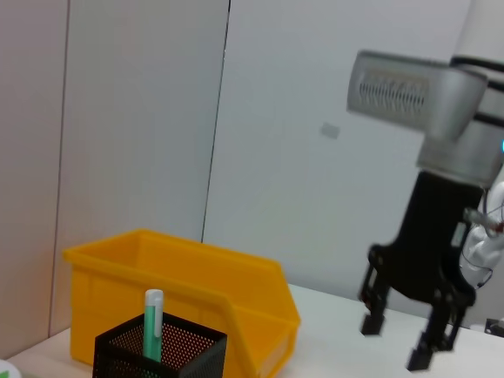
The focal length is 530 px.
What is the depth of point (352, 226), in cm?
88.9
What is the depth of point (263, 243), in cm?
94.3
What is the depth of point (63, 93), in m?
0.546
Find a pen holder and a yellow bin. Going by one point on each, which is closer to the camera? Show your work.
Pen holder: pixel (160, 370), depth ≈ 35.5 cm
Yellow bin: pixel (183, 297), depth ≈ 48.3 cm
Compare the depths: 35.5 < 48.3
Closer to the camera: pen holder
